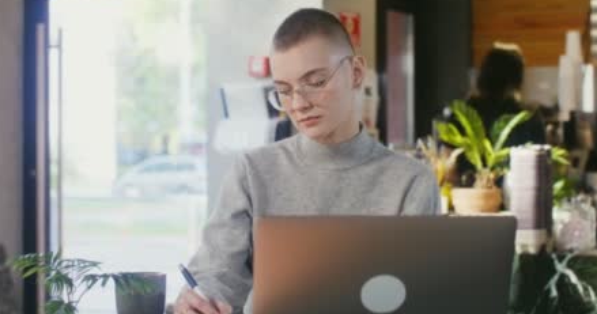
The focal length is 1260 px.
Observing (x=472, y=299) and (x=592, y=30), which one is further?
(x=592, y=30)

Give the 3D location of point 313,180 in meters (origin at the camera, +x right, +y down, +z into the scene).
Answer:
(0.03, 0.05, 2.64)

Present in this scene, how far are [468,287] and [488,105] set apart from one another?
13.5 feet

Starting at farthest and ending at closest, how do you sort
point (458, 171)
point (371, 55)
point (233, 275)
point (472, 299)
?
1. point (371, 55)
2. point (458, 171)
3. point (233, 275)
4. point (472, 299)

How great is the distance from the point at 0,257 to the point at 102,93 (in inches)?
41.6

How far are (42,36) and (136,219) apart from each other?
117 centimetres

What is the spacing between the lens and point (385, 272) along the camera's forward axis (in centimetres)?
186

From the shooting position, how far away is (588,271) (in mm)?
4115

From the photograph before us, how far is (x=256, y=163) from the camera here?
2.68 metres

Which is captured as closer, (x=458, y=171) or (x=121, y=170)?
(x=458, y=171)

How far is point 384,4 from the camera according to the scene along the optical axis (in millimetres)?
6582

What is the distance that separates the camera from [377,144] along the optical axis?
8.83ft

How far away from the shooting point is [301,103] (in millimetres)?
2507

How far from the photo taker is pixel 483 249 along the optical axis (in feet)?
6.12

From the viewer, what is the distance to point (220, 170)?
609 cm

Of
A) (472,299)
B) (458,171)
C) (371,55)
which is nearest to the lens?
(472,299)

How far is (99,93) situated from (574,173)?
2614mm

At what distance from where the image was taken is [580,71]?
21.9 ft

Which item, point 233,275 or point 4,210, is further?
point 4,210

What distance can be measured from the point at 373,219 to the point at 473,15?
552 cm

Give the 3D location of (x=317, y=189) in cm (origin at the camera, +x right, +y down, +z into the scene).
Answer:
(4, 7, 263)

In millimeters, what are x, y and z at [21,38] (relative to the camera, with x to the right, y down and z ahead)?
(-1537, -655, 6975)

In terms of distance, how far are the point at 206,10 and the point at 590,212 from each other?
2476mm
